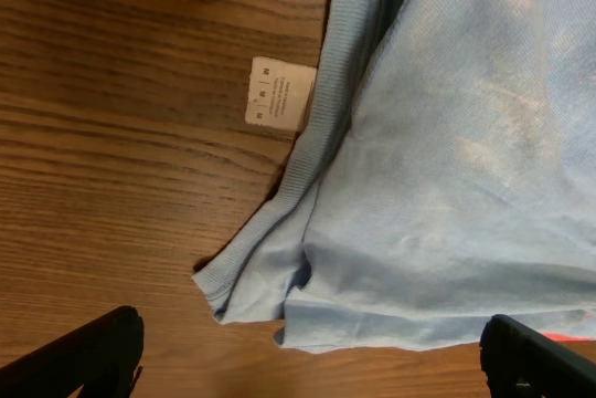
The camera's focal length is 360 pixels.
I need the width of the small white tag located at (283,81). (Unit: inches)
Looks like 0.9 in.
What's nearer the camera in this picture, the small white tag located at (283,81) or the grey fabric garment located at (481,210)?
The small white tag is in front.
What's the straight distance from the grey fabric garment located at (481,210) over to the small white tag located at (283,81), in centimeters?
Best guess: 12.0 cm.
